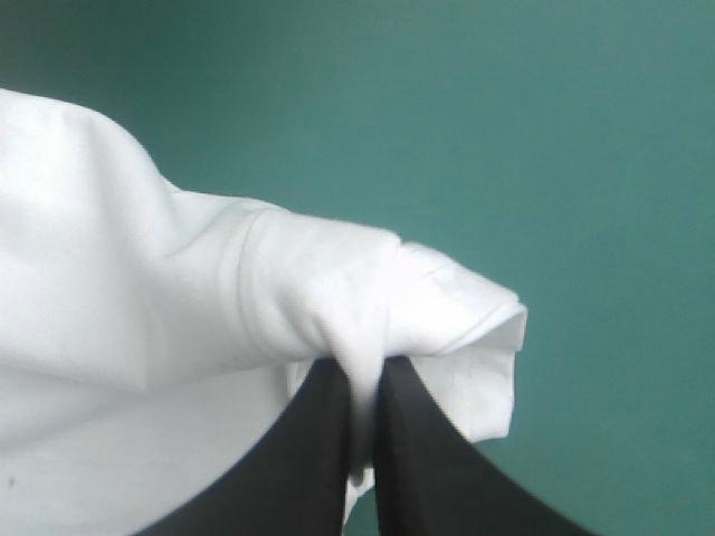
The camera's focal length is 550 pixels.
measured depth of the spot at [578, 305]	232mm.
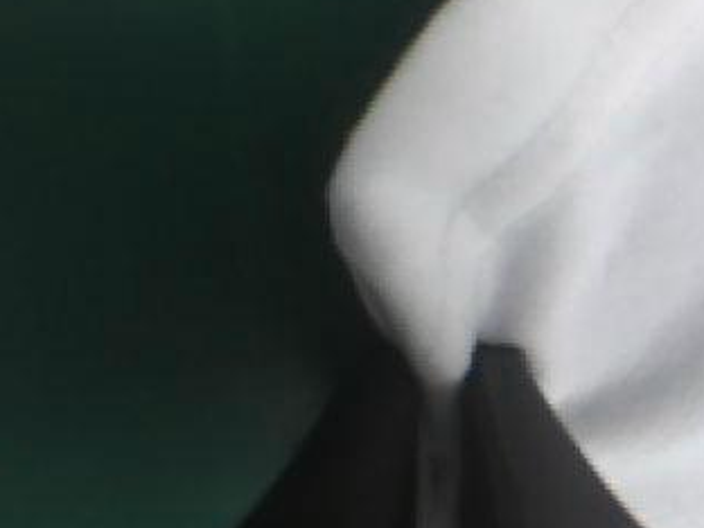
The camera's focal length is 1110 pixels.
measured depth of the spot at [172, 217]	97mm.
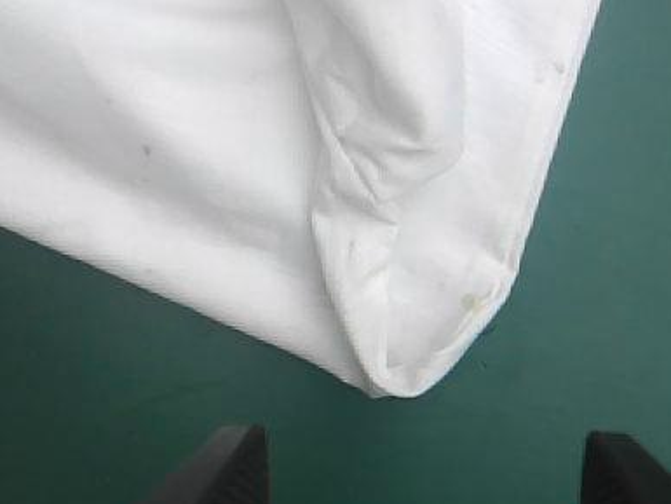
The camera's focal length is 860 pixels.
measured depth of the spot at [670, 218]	256mm.
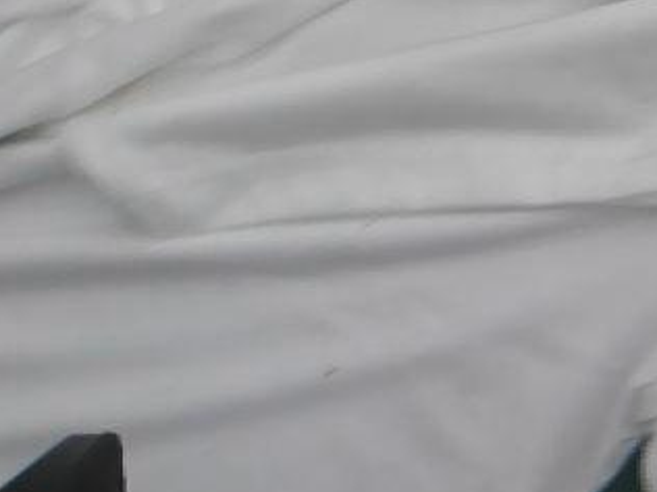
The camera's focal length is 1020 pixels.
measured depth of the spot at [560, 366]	294mm.
